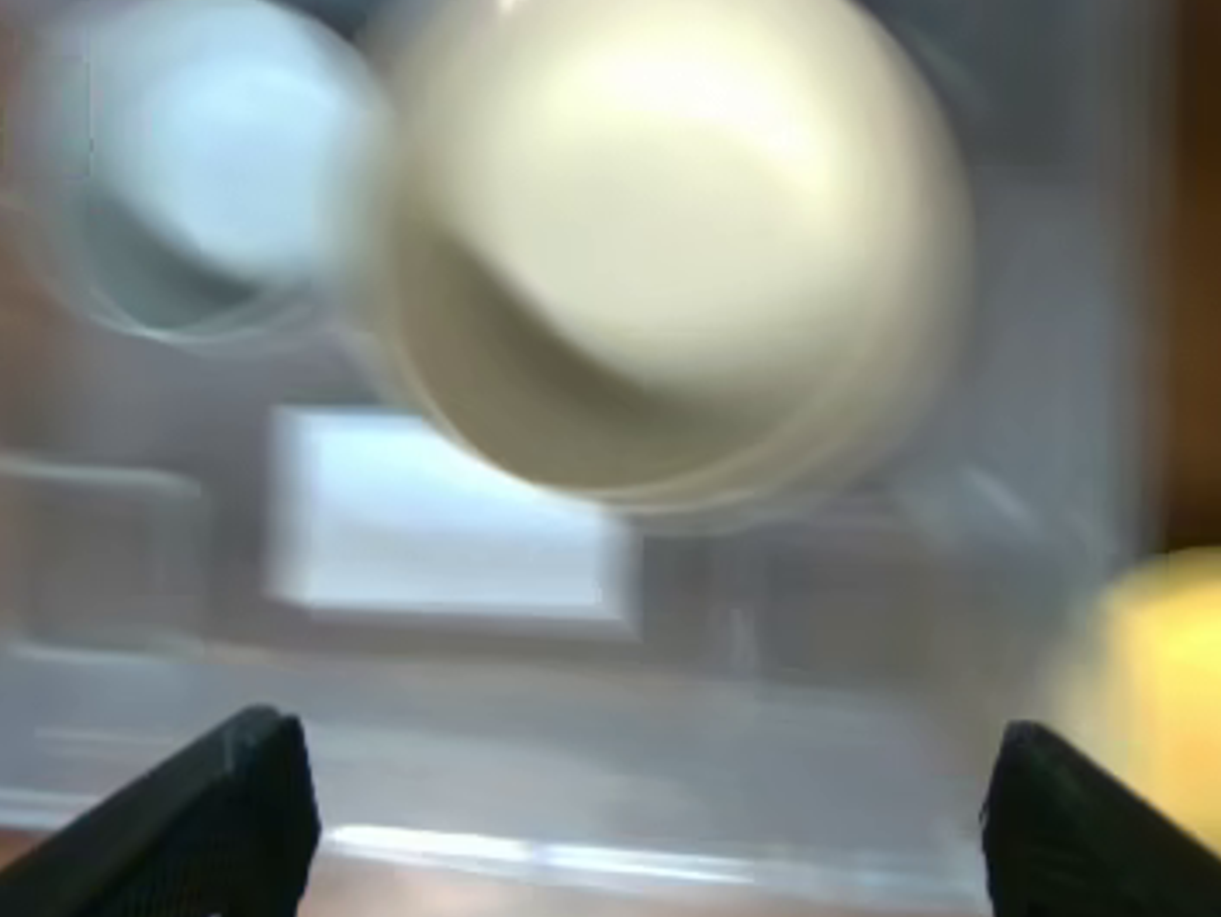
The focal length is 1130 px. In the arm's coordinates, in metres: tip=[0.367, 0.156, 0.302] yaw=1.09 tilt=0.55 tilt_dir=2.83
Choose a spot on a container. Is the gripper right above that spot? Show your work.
Container: at (63, 562)
Going straight down, the gripper lands at: (725, 597)
Error right in the image ≈ -0.250 m
Error up in the image ≈ 0.010 m
Image right, in the arm's axes = (cos(yaw), sin(yaw)) = (cos(1.09), sin(1.09)) = (0.462, 0.887)
Image up, in the arm's axes = (-sin(yaw), cos(yaw)) = (-0.887, 0.462)
Move = error right * image right + error up * image up = -0.250 * (0.462, 0.887) + 0.010 * (-0.887, 0.462) = (-0.124, -0.217) m
Goal = tip + move = (0.367, 0.156) + (-0.124, -0.217) = (0.243, -0.061) m
Distance to move = sqrt((-0.124)^2 + (-0.217)^2) = 0.250 m
Lined up (within 0.02 m)? 0.250 >= 0.02, so no
